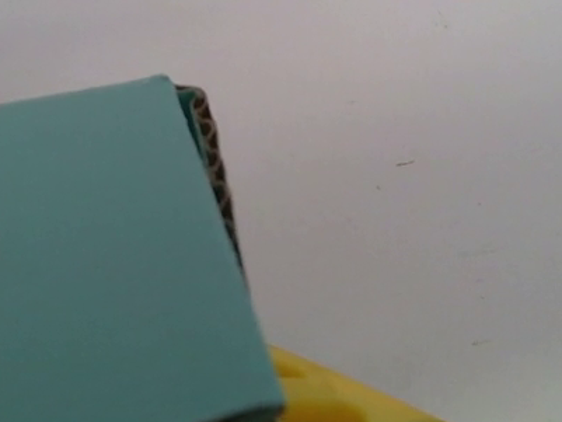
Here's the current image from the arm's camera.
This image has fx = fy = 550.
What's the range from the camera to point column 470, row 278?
21.7 cm

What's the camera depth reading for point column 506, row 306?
21.5 cm

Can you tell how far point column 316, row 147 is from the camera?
22.6 cm

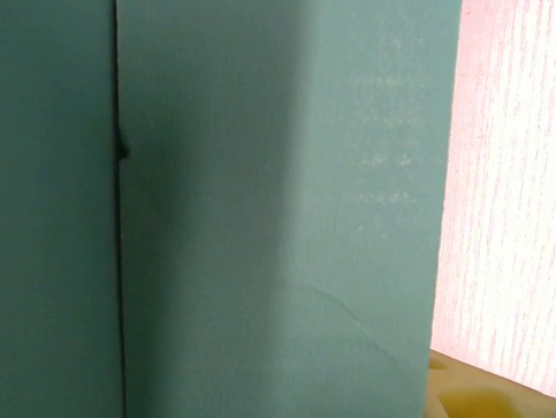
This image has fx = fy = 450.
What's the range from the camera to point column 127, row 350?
6.0 cm

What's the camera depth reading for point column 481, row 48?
14.6 cm

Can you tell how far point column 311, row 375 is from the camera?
6.0 cm

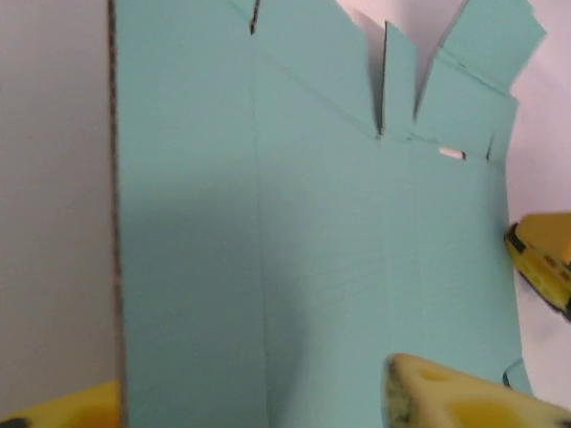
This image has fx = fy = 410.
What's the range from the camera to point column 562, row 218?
25.9 cm

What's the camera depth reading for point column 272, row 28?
13.9 cm

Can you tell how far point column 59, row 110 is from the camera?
9.9 cm

